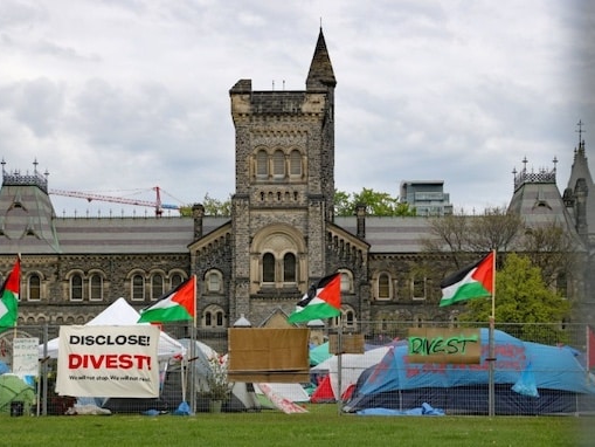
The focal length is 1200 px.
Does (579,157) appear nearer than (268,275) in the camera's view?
Yes

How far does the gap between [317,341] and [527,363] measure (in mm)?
34626

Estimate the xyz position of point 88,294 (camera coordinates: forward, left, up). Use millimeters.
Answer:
(78189, 13656, -4616)

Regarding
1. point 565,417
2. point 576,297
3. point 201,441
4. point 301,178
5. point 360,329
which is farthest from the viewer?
point 301,178

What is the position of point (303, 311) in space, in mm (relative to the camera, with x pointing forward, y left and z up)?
(32940, -160, -2423)

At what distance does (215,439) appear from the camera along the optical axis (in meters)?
19.5

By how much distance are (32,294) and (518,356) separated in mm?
54287

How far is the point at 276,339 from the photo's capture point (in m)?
25.7

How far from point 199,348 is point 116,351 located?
974cm

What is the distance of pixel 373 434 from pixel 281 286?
5158 centimetres

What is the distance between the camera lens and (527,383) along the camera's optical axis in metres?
27.9

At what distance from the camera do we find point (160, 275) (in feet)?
258

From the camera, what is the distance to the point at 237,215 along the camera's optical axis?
72.1 m

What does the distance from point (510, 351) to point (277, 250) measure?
145 ft

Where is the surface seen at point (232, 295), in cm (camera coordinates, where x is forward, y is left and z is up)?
(7240, 395, -434)

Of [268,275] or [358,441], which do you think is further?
[268,275]

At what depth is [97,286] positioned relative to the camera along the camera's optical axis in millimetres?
78694

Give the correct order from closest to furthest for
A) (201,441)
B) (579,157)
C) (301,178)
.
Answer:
(579,157) → (201,441) → (301,178)

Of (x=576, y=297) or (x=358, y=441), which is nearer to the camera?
(x=576, y=297)

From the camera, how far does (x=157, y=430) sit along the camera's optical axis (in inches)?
845

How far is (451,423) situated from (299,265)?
4803cm

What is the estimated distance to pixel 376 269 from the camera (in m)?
77.4

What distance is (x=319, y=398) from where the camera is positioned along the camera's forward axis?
3623cm
